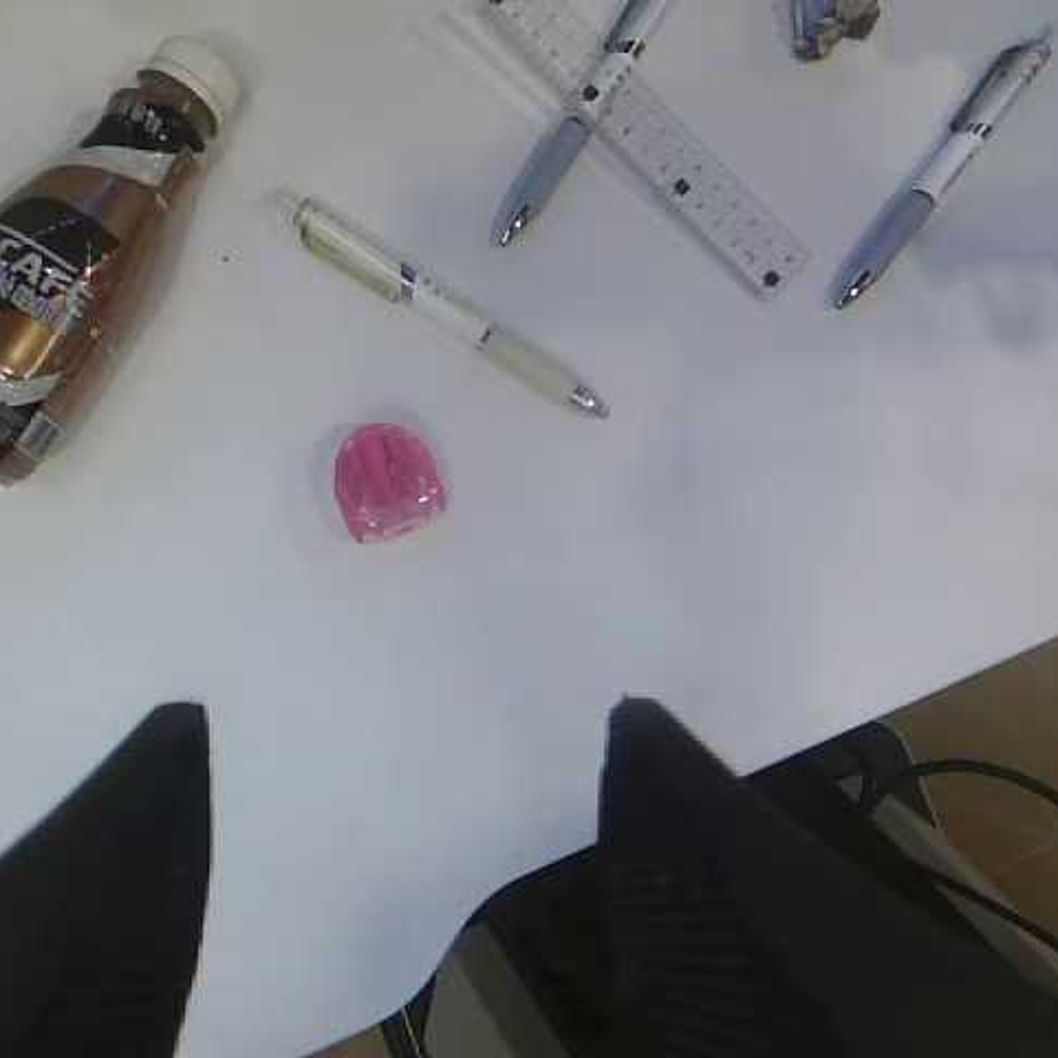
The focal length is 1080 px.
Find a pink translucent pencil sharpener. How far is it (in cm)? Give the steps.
Location: (395, 477)
Edges: (365, 426), (406, 533)
Apparent size = √((406 − 365)² + (533 − 426)²) = 115 px
Physical size ≈ 4.1 cm
Depth = focal length × physical size ÷ apparent size = 1080 × 4.1 ÷ 115 = 38.5 cm
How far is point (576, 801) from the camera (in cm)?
39.5
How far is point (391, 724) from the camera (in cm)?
39.4
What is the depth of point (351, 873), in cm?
38.7
